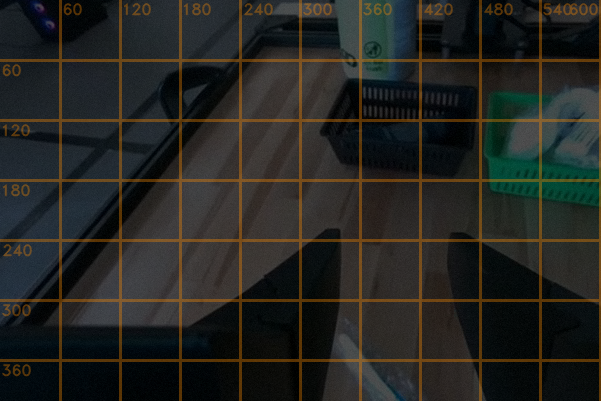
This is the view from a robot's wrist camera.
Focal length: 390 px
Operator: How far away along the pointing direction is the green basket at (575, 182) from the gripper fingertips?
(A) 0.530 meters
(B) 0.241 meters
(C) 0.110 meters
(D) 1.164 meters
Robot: B
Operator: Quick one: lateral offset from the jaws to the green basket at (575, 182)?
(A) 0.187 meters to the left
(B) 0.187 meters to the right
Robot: B
